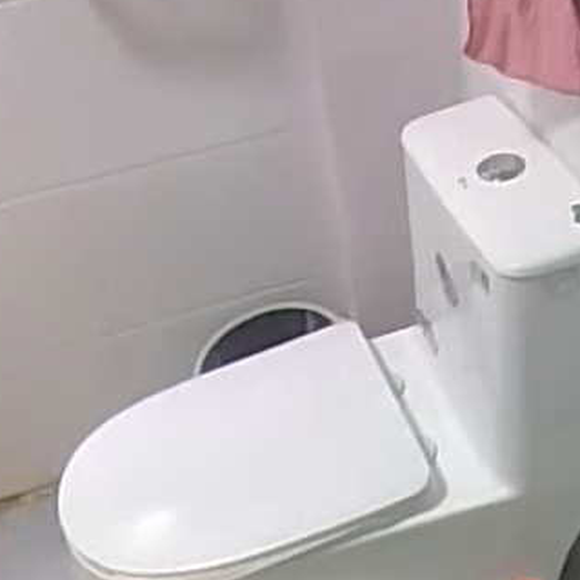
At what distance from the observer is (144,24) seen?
1.489m

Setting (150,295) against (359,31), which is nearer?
(359,31)

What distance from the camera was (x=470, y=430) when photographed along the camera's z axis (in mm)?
1549

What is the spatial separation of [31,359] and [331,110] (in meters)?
0.680

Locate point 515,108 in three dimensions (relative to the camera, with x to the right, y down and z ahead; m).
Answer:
(0.256, -0.206, 1.245)

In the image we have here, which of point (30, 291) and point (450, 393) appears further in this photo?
point (30, 291)

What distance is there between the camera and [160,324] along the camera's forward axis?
73.84 inches

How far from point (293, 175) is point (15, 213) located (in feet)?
1.414

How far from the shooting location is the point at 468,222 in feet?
4.151

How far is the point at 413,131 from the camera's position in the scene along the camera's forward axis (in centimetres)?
140.8

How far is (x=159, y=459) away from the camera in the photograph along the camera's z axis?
1.547m

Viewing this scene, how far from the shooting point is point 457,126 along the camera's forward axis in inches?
54.45

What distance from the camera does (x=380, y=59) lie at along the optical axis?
5.053 ft

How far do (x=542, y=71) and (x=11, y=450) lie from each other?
1209 millimetres

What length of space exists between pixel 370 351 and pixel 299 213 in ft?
0.933

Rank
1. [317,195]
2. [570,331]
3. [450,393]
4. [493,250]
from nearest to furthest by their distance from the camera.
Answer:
1. [493,250]
2. [570,331]
3. [450,393]
4. [317,195]

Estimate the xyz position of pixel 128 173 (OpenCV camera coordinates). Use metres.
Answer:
(-0.249, -0.180, 1.748)

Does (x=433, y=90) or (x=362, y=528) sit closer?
(x=362, y=528)

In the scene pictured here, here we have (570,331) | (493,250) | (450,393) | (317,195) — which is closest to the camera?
(493,250)

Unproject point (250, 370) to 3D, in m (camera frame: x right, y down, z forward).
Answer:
(-0.057, 0.116, 1.613)

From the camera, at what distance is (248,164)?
1.711m

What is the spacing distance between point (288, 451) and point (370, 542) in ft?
0.621

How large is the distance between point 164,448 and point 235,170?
446 mm
